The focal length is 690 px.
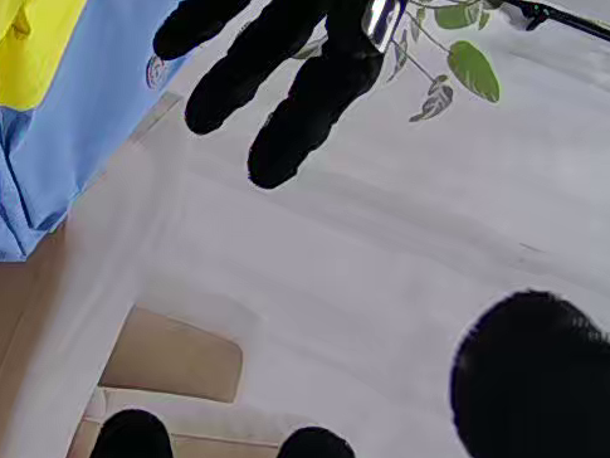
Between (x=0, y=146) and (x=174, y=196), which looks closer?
(x=0, y=146)

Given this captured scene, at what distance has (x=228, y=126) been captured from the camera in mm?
849

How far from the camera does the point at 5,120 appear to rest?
36.1 cm

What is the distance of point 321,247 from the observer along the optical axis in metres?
0.781

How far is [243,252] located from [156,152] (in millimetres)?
158

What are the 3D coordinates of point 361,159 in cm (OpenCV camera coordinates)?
(6.2, -8.6, 88.6)

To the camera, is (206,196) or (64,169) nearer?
(64,169)

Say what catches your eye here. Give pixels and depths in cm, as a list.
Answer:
- plant (455, 64): 107.7 cm

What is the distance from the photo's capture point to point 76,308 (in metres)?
0.619

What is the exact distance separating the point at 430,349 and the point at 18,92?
532 mm

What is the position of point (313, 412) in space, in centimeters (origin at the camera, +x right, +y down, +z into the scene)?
(0.4, 16.9, 66.2)

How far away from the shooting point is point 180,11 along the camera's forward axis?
30.4 cm

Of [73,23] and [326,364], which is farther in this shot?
[326,364]

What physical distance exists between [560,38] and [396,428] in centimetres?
79.1

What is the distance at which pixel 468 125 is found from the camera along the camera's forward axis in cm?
99.9

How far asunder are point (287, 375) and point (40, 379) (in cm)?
23.3

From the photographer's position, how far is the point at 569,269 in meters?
0.887

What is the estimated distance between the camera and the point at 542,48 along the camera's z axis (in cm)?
118.9
